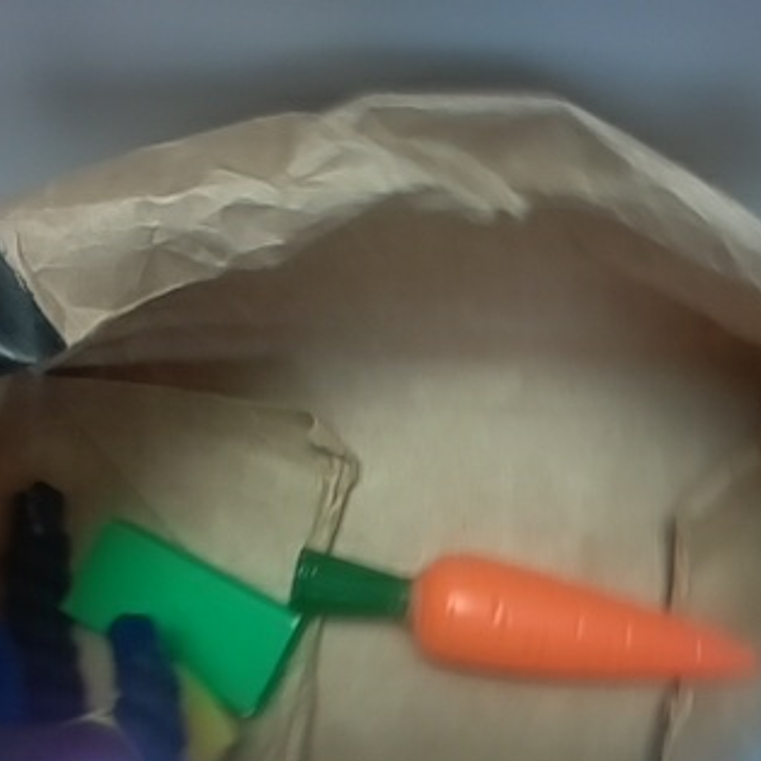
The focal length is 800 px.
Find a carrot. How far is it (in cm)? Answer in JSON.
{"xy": [478, 611], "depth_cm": 20.1}
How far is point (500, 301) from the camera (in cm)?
21.6
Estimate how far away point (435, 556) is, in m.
0.22
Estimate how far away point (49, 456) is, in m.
0.22
